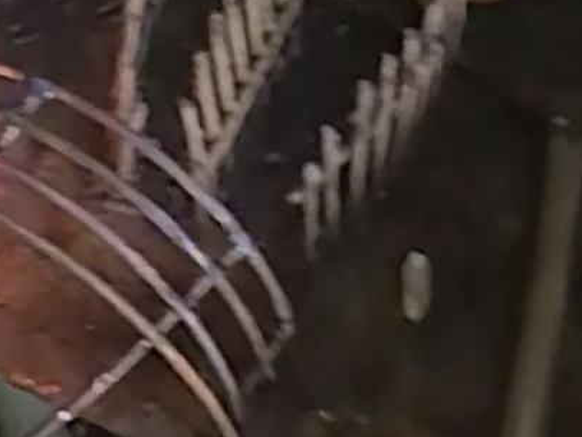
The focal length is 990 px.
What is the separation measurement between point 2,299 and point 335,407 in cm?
17.1

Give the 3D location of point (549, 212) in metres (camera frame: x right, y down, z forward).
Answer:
(0.135, -0.004, 0.530)

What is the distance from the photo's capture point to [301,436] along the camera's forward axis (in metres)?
0.463

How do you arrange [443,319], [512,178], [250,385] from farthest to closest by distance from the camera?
1. [512,178]
2. [443,319]
3. [250,385]

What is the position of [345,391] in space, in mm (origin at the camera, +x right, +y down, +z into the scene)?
(26, 82, 481)

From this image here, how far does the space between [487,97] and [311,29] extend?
115mm

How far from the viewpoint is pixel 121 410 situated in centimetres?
45.6

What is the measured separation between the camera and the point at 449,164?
22.69 inches

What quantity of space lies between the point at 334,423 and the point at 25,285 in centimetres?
16.6

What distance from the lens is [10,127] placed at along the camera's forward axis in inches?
15.76

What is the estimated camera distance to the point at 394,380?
485mm

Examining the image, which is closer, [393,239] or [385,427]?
[385,427]

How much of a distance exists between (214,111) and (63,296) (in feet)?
0.390

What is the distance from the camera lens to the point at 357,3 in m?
0.634

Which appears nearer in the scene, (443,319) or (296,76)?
(443,319)

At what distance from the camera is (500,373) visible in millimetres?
487

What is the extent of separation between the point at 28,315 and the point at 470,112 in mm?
283

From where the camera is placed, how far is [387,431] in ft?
1.521

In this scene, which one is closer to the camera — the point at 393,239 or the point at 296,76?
the point at 393,239

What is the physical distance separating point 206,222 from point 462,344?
144 millimetres

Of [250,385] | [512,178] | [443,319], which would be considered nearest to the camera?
[250,385]

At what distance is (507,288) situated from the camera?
0.518 metres

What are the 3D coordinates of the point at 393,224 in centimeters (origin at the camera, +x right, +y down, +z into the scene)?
(5.4, 0.3, 53.6)
